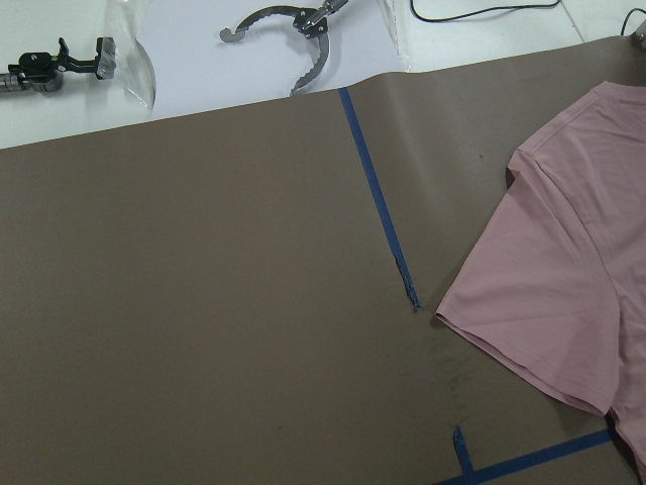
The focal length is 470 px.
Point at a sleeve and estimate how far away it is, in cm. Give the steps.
Location: (532, 297)
Endpoints: (476, 244), (618, 313)
Apparent span = √((618 − 476)² + (313 − 244)²) = 158 px
True span ≈ 14.7 cm
Depth = focal length × true span ÷ apparent span = 470 × 14.7 ÷ 158 = 43.7 cm
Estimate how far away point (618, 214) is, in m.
0.484
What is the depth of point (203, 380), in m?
0.405
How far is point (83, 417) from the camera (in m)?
0.389
